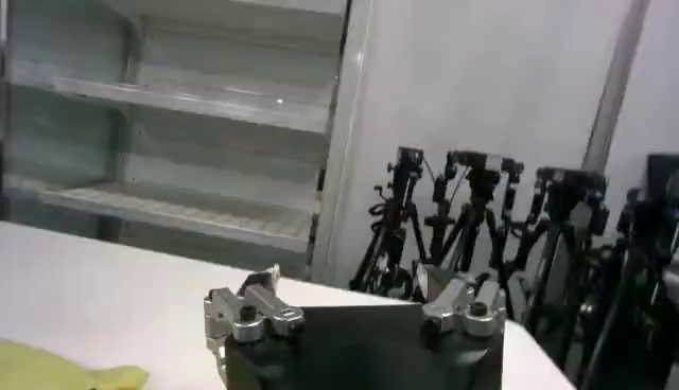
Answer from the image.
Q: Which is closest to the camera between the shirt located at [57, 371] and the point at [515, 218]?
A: shirt located at [57, 371]
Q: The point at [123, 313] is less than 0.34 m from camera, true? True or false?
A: False
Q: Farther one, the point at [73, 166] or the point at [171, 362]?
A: point at [73, 166]
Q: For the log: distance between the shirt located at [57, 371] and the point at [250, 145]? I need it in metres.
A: 1.15
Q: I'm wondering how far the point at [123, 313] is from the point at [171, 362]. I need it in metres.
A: 0.12
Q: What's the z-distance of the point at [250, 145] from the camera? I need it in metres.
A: 1.40
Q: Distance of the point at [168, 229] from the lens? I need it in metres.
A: 1.44
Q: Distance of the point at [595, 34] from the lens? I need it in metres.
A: 1.45
